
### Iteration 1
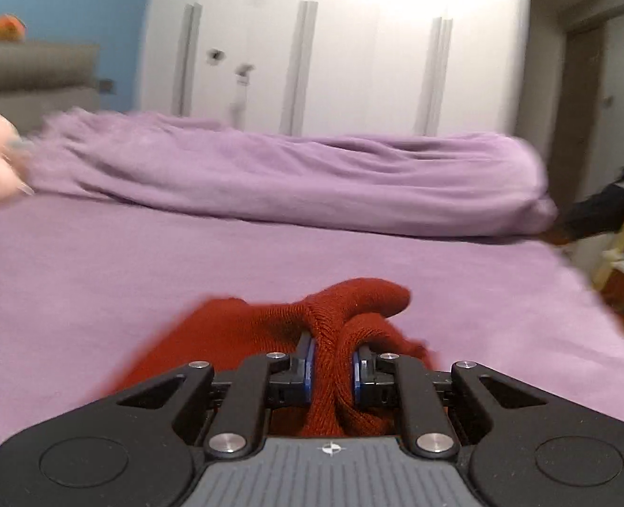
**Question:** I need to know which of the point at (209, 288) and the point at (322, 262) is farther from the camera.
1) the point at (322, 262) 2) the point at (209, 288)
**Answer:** 1

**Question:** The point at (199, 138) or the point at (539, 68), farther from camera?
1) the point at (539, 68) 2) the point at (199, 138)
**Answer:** 1

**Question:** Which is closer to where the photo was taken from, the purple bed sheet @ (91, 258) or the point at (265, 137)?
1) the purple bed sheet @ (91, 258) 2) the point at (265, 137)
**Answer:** 1

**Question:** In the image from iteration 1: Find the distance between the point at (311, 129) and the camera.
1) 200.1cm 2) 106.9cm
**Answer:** 1


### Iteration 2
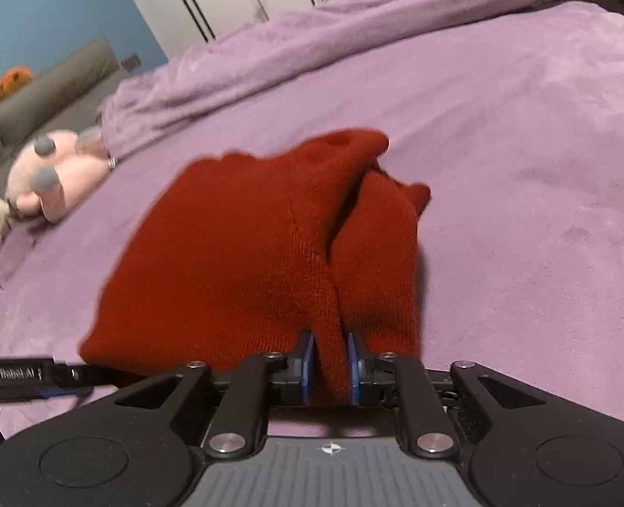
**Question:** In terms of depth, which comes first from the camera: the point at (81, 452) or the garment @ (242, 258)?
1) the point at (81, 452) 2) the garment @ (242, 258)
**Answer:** 1

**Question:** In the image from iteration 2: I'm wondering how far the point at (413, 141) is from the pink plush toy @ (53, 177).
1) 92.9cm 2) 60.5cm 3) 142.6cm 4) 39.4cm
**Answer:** 1

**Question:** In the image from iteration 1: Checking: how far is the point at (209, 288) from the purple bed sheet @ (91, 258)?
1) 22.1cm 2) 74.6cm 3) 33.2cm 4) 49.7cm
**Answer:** 1

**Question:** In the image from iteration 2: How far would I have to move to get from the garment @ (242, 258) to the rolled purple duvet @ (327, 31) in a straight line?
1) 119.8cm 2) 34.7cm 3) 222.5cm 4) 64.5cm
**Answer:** 4

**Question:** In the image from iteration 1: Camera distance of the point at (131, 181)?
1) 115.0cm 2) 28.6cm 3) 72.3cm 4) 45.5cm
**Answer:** 3

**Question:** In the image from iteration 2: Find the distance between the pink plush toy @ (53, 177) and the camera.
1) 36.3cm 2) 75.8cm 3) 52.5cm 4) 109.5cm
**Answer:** 2

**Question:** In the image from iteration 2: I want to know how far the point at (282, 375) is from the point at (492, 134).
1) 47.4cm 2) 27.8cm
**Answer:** 2

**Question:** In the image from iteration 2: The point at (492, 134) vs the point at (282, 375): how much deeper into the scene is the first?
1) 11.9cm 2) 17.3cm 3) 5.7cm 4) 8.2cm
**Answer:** 2

